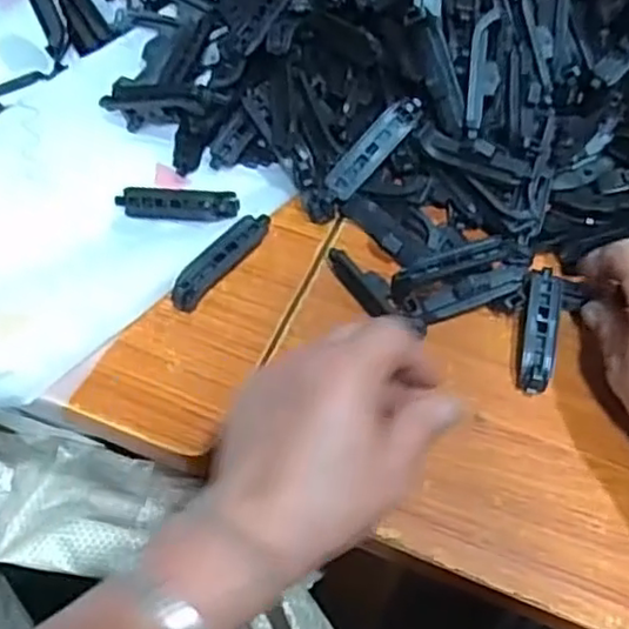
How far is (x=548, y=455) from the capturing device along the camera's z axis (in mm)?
402

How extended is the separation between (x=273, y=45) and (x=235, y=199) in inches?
3.83

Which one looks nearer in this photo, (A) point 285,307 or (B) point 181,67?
(A) point 285,307

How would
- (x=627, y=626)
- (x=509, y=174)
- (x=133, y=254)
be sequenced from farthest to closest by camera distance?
(x=133, y=254), (x=509, y=174), (x=627, y=626)

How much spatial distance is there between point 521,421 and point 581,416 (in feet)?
0.118

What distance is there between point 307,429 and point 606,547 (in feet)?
0.622

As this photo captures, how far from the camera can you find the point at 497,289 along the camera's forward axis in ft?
1.433

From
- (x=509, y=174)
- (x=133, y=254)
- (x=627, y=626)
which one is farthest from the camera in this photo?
(x=133, y=254)

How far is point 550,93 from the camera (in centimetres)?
47.4

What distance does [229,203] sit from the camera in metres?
0.466

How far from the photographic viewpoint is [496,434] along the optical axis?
0.407 metres

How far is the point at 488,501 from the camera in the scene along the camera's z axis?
0.387 m

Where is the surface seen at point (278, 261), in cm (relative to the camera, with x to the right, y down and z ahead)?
(-2.2, -3.2, 46.8)

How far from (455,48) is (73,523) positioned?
38.3cm

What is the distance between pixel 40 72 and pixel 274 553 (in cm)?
38.2

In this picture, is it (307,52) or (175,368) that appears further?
(307,52)

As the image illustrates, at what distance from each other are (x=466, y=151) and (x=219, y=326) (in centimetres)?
17.5

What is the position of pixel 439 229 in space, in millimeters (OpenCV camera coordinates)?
(76, -51, 462)

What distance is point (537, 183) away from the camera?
45.7 cm

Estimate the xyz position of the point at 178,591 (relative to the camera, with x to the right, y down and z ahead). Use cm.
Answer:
(-5.0, 10.2, 27.2)

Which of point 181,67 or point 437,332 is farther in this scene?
point 181,67

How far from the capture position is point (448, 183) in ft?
1.517

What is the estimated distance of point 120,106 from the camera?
1.654ft
